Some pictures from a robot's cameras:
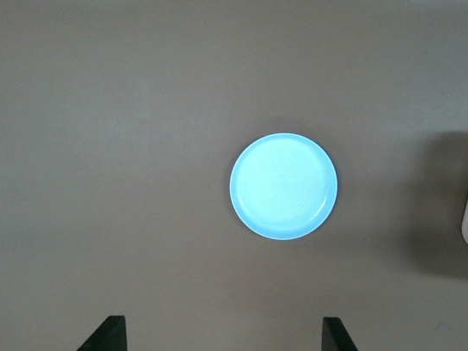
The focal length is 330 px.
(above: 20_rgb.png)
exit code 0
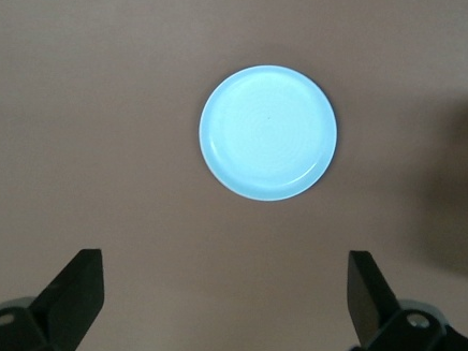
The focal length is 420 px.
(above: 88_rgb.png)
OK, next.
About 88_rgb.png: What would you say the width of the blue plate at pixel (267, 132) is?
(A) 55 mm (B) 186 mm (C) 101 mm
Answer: (B)
